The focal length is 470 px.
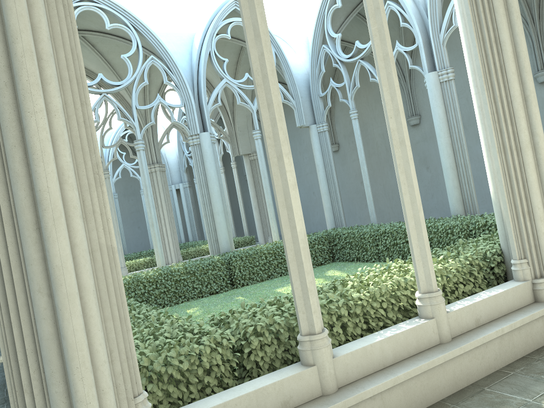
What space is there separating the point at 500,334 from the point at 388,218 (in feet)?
47.0

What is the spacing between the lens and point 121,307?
2893 mm

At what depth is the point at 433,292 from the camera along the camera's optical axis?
415cm

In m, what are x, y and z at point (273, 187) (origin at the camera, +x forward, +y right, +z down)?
(3.57, 0.01, -0.12)

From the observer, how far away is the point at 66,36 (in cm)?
286

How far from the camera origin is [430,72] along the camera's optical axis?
1042 centimetres

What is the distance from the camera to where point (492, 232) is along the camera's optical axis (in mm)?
8537

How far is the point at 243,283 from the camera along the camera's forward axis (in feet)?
37.4

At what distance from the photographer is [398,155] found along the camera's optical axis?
4190mm

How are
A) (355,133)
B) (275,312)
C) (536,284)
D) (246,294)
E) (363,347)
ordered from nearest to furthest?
(363,347)
(275,312)
(536,284)
(246,294)
(355,133)

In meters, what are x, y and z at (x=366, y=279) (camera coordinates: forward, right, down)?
(5.26, 1.06, 0.85)

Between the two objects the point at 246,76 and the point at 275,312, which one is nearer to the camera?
the point at 275,312

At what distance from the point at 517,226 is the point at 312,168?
57.1 feet

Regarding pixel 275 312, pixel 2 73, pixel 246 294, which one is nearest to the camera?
pixel 2 73

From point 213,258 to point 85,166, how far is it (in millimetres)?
8770

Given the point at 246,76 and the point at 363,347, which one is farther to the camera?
the point at 246,76

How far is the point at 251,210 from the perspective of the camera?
2814 cm

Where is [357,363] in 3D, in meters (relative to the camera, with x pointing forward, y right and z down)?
(3.66, 0.66, 1.24)

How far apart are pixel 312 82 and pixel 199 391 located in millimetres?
11782

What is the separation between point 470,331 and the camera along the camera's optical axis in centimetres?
428

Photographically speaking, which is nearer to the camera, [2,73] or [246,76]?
[2,73]

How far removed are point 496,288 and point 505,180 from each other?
43.8 inches

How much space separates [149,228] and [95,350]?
22.6m
